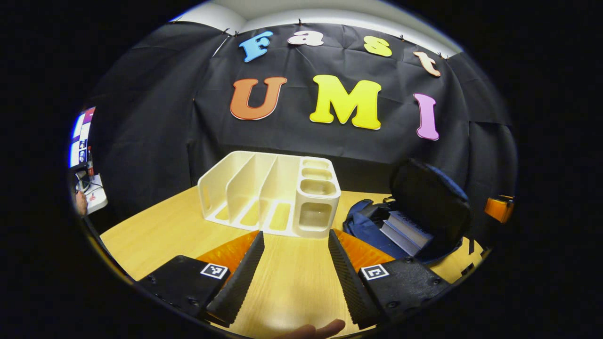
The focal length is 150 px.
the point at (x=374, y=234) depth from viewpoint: 0.325 m
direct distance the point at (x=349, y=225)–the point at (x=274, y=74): 0.839 m
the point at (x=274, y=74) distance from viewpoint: 0.622 m
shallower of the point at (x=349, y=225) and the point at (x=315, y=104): the point at (x=349, y=225)
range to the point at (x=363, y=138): 0.641 m
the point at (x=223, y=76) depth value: 0.622 m
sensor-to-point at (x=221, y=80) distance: 0.628 m
